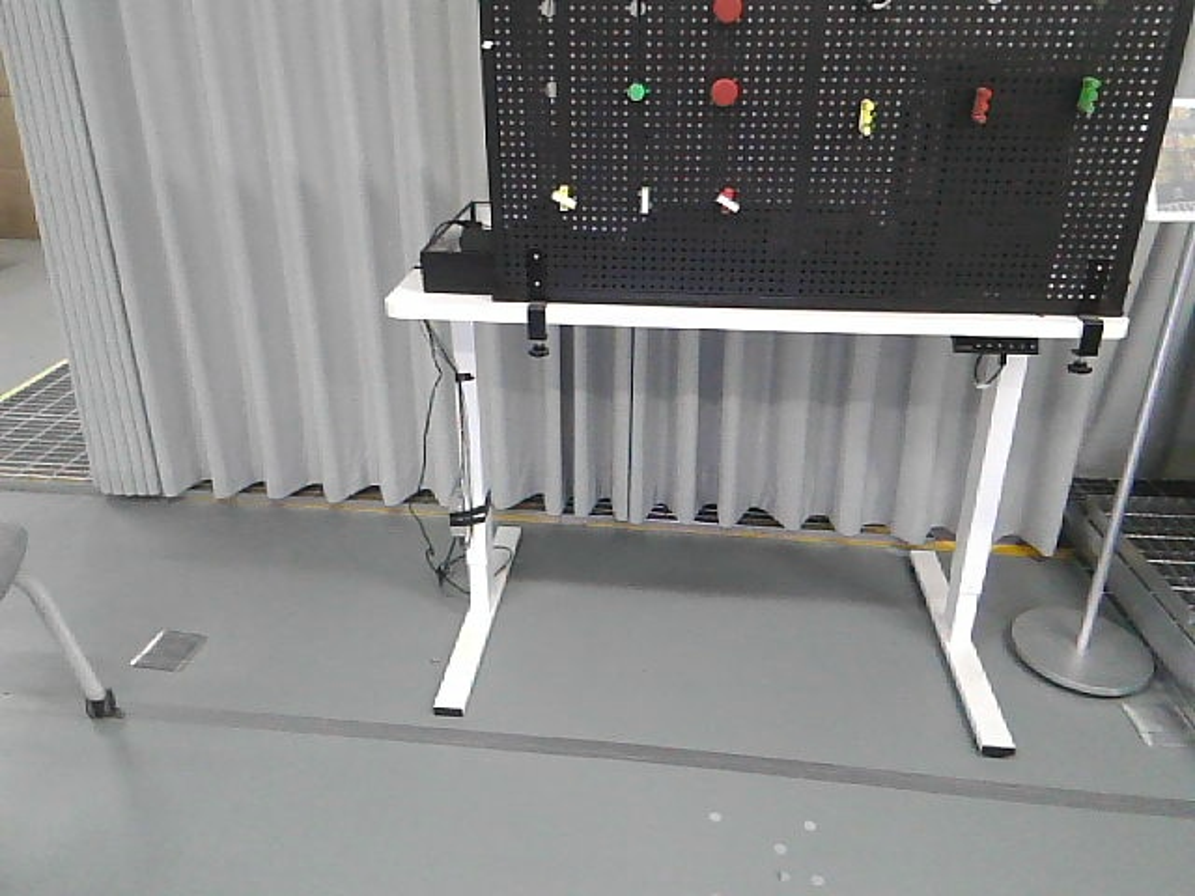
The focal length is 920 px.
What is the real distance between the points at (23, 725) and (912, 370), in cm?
205.5
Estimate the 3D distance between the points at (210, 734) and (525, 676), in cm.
63.0
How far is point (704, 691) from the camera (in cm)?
191.3
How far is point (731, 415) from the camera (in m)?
2.28
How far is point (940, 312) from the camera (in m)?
1.47
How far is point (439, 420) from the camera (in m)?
2.35
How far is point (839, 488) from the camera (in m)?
2.33
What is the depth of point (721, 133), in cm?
135.9
